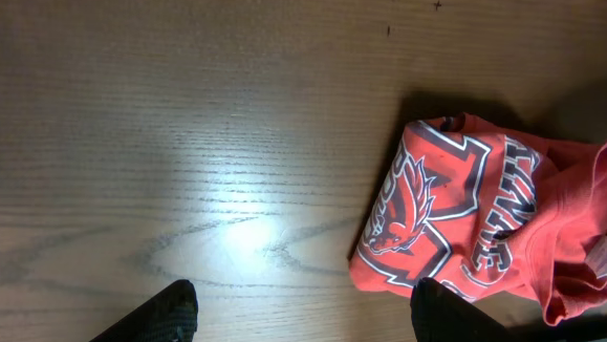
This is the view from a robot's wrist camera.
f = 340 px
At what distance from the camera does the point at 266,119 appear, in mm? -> 242 mm
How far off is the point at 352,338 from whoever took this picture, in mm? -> 368 mm
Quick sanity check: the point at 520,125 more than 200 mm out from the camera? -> yes
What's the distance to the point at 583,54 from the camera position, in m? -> 0.278 m
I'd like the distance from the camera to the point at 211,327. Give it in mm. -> 315 mm
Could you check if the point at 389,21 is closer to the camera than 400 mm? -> yes
